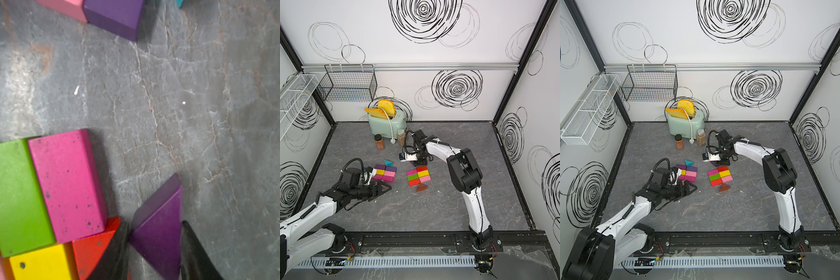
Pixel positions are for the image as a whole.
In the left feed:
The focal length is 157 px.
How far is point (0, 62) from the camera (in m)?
0.091
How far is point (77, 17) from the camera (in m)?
0.093
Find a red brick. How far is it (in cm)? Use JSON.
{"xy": [94, 245], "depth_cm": 10.0}
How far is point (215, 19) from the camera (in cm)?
10.9
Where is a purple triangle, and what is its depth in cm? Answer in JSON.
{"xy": [159, 233], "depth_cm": 8.5}
